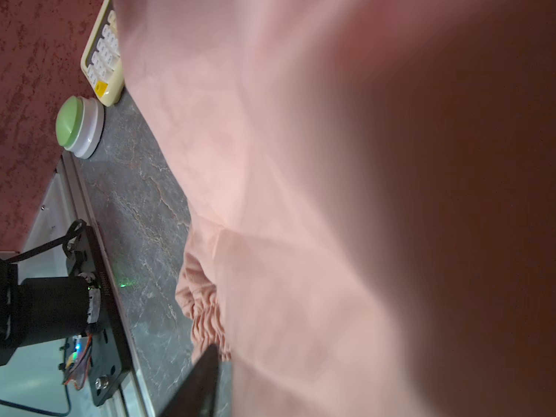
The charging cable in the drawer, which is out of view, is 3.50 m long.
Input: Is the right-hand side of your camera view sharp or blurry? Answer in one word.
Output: Blurry
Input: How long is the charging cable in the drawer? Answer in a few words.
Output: 3.50 m long.
Input: Planning a pinch grasp on the green push button at pixel <76, 123>: how wide is it, in centimetres?
Output: 7 cm
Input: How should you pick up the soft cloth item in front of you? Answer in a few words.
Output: Pinch a fold and lift gently.
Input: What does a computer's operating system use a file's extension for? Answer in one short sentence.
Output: It helps identify the file's type and which program should open it.
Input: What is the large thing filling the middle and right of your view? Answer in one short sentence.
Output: It is a piece of pink fabric with a gathered section along one edge.
Input: Any idea how far the green push button at pixel <76, 123> is from the cream calculator at pixel <103, 58>, in centimetres?
Output: 9 cm
